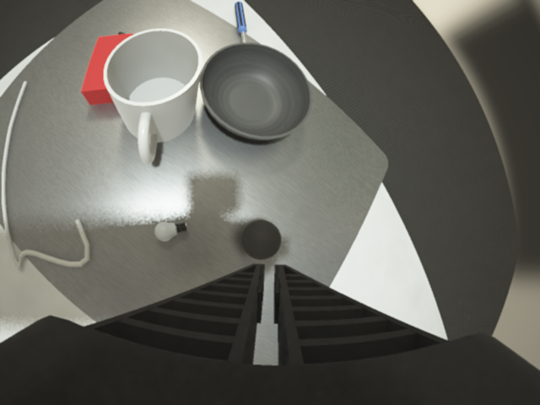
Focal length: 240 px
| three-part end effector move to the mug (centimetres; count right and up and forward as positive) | [-15, 18, 13] |
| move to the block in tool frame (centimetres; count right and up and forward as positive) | [-20, 19, 8] |
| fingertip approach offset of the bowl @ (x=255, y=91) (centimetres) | 17 |
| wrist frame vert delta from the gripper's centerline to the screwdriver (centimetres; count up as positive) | 30 |
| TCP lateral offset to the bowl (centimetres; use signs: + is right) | -2 |
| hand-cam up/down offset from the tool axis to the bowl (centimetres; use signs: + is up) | 17 |
